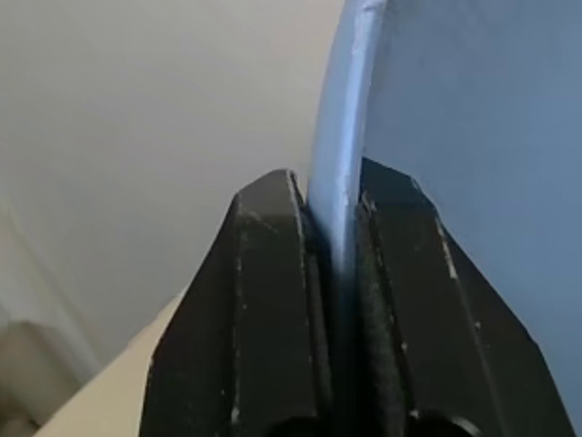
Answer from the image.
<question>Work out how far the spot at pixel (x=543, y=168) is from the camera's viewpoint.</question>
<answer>about 14.6 centimetres</answer>
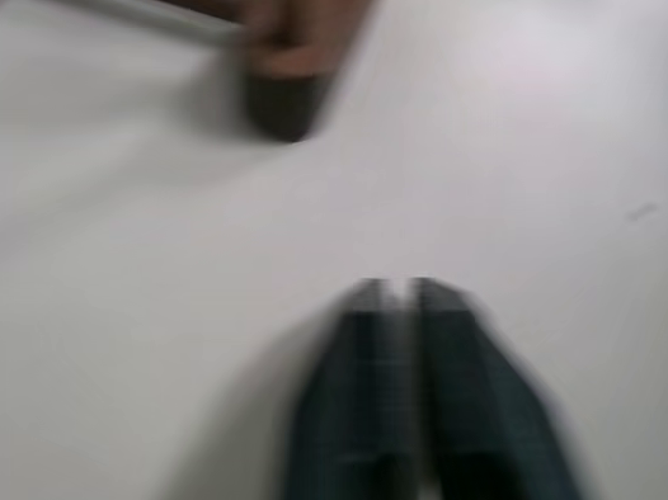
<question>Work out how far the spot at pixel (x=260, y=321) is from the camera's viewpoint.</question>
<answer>about 9.8 centimetres</answer>
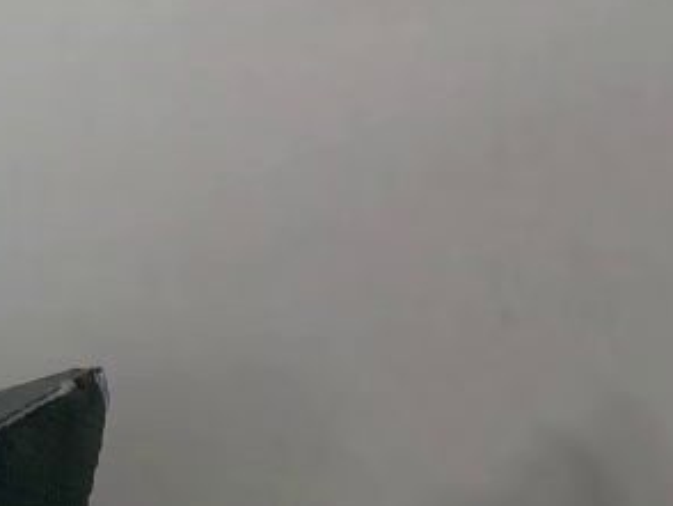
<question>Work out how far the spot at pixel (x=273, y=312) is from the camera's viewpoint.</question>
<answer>about 14.2 centimetres</answer>
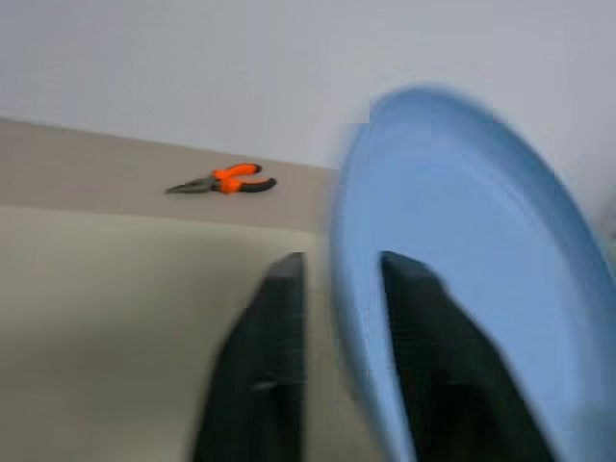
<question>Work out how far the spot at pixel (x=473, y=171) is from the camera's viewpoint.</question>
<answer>about 20.7 centimetres</answer>
